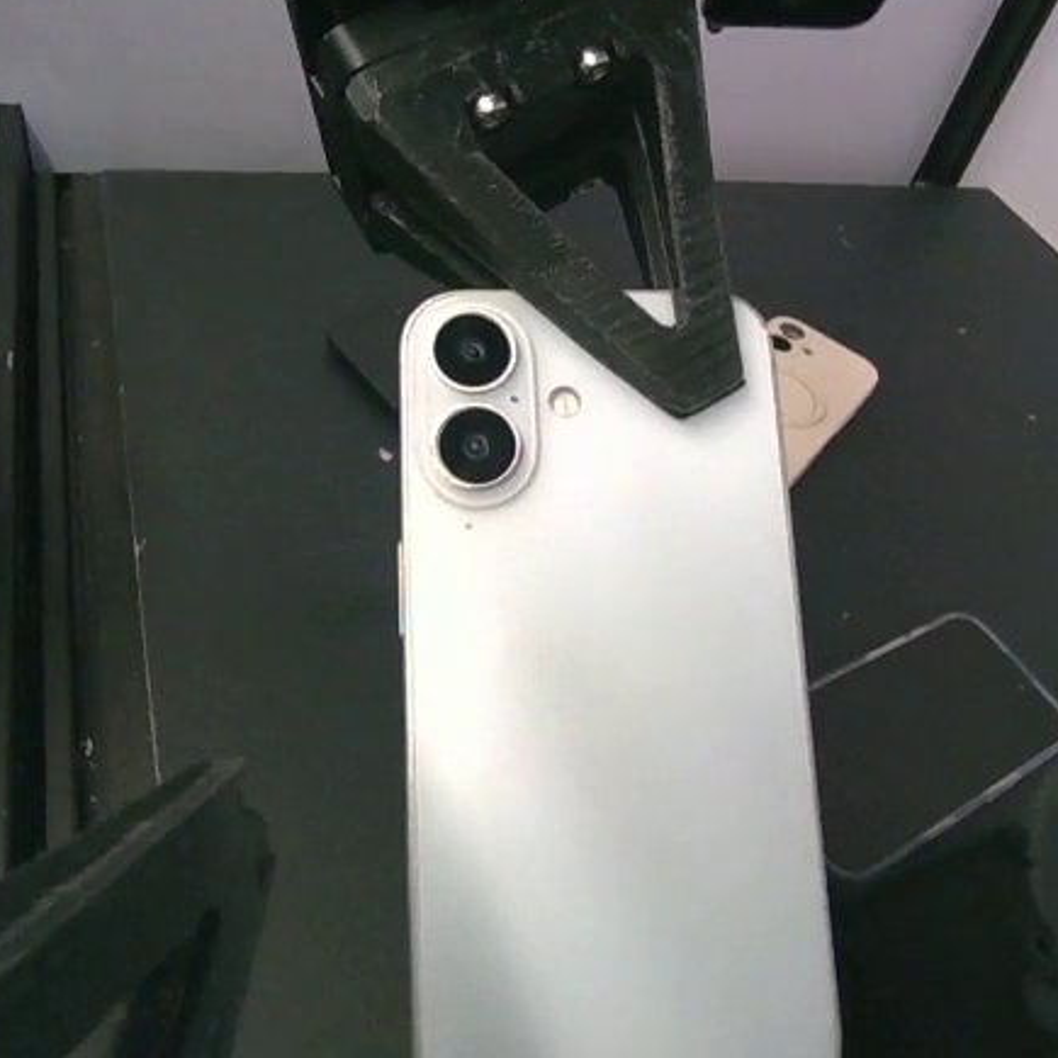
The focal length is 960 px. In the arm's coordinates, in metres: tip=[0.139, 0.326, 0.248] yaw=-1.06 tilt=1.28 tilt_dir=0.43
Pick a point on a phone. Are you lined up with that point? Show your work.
Phone: pixel (618, 874)
Going straight down, the gripper lands at: (515, 1038)
Gap right in the picture: about 0.013 m
Gap up in the picture: about 0.023 m
Picture right, in the arm's axes = (cos(yaw), sin(yaw)) = (cos(-1.06), sin(-1.06)) = (0.489, -0.872)
Picture up, in the arm's axes = (-sin(yaw), cos(yaw)) = (0.872, 0.489)
Move = gap right * picture right + gap up * picture up = 0.013 * (0.489, -0.872) + 0.023 * (0.872, 0.489) = (0.026, 0.000) m
Target = tip + move = (0.139, 0.326) + (0.026, 0.000) = (0.165, 0.326) m
Length of the move = sqrt(0.026^2 + 0.000^2) = 0.026 m
Lined up (within 0.02 m)? 0.026 >= 0.02, so no
